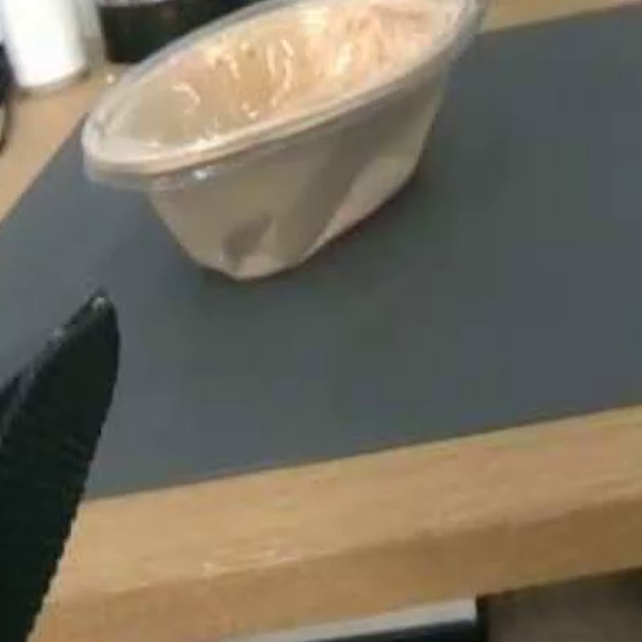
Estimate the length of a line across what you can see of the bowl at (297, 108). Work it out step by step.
Physical size: about 12.5 cm
Opposite edges: (234, 15), (369, 214)
Size in the image = sqrt((369 - 234)^2 + (214 - 15)^2) = 240 px
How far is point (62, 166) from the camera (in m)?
0.549
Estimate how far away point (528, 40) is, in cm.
59.6
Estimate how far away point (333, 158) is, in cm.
34.6
